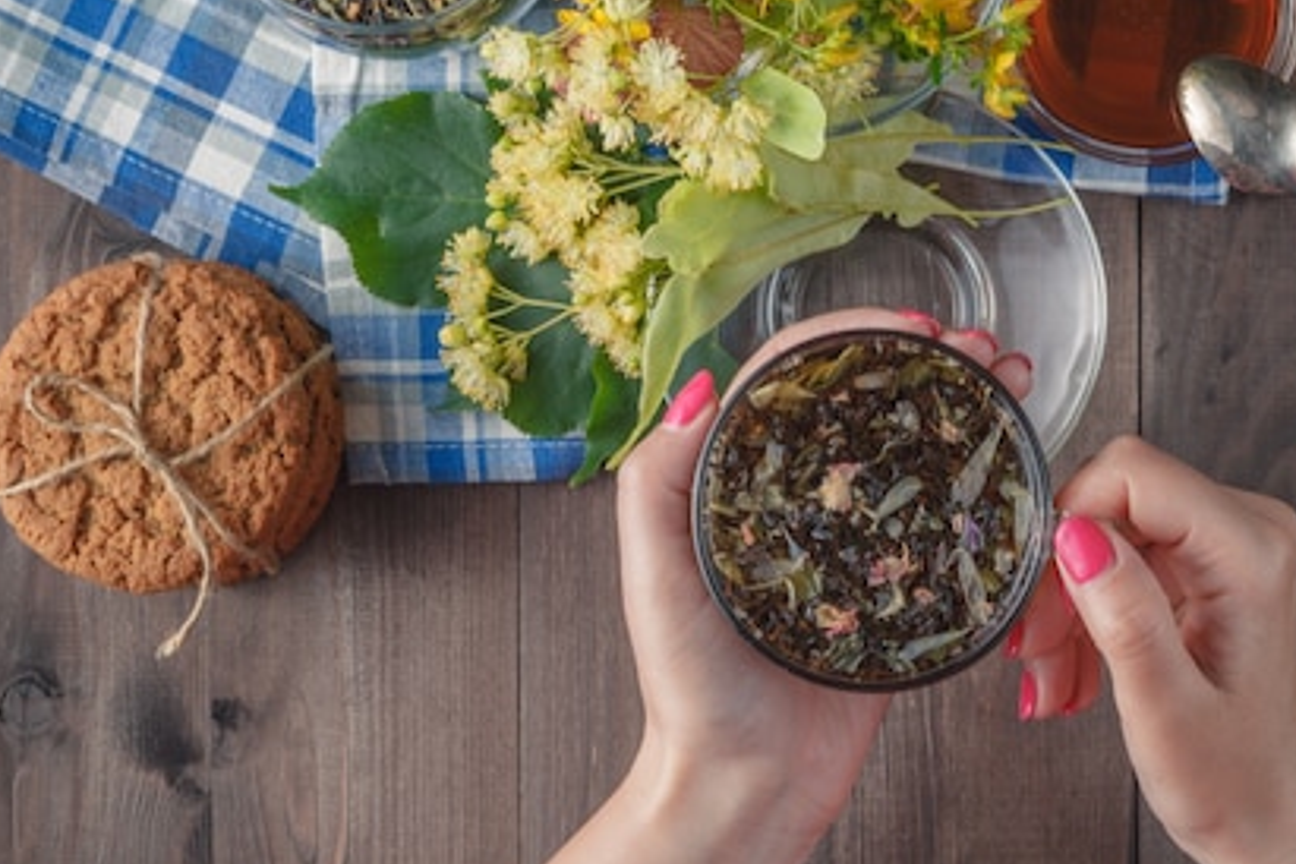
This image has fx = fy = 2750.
1. How wide do my fingers need to spread to hold the glass jar of tea leaves @ x=871, y=509?
A. 8.5 centimeters B. 17.6 centimeters
A
